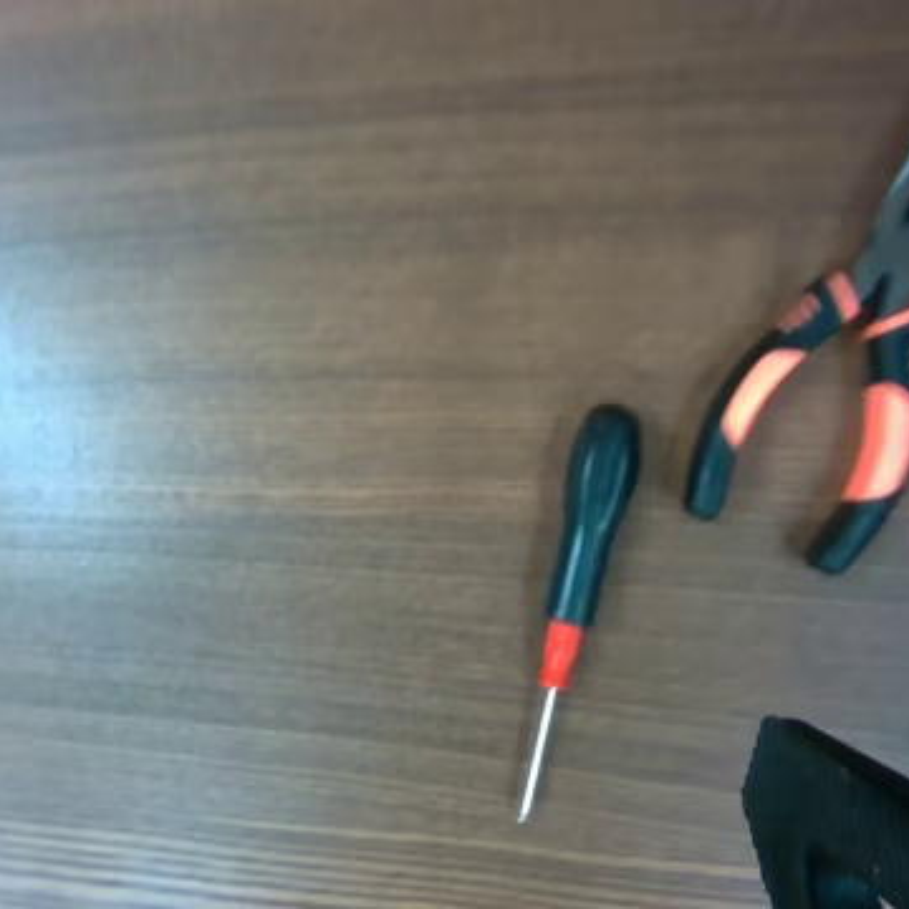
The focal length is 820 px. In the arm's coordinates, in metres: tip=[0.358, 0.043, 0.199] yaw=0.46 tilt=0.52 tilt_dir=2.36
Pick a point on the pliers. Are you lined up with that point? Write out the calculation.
Pliers: at (864, 299)
Spot straight below the gripper: (454, 581)
Error right in the image ≈ 0.136 m
Error up in the image ≈ 0.097 m
Image right, in the arm's axes = (cos(yaw), sin(yaw)) = (cos(0.46), sin(0.46)) = (0.896, 0.444)
Image up, in the arm's axes = (-sin(yaw), cos(yaw)) = (-0.444, 0.896)
Move = error right × image right + error up × image up = 0.136 × (0.896, 0.444) + 0.097 × (-0.444, 0.896) = (0.079, 0.147) m
Goal = tip + move = (0.358, 0.043) + (0.079, 0.147) = (0.437, 0.190) m
Distance to move = √(0.079² + 0.147²) = 0.167 m
Lined up (within 0.02 m)? 0.167 ≥ 0.02, so no
